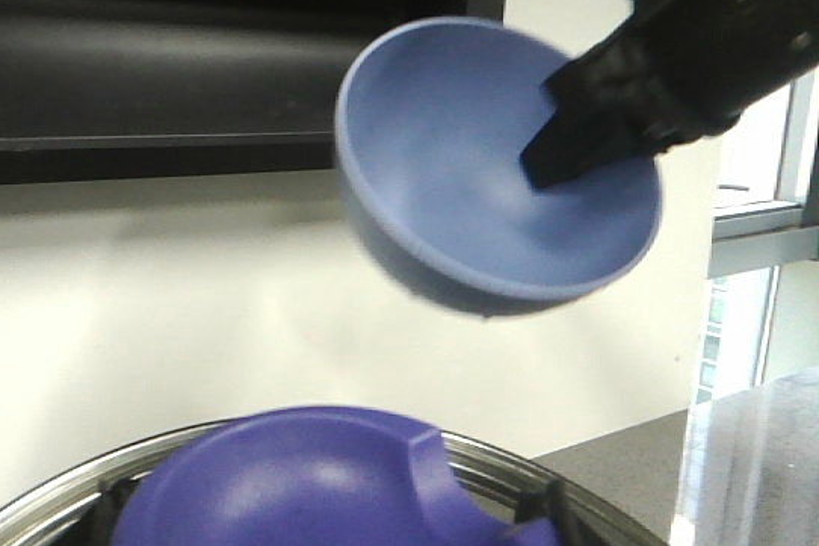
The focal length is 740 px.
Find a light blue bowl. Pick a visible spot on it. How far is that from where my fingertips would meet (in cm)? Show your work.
Where the fingertips would meet: at (333, 537), depth ≈ 11.6 cm
Light blue bowl: at (445, 102), depth ≈ 35.6 cm
Forward = object depth − fingertip depth = 35.6 − 11.6 = 24.0 cm
Right of the fingertips ≈ 5.2 cm
Down from the fingertips ≈ -13.9 cm
Straight-line distance = √(forward² + right² + down²) = √(24.0² + 5.2² + (-13.9)²) = 28.2 cm
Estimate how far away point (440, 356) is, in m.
0.633
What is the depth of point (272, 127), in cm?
45.8
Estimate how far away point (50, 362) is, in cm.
46.6
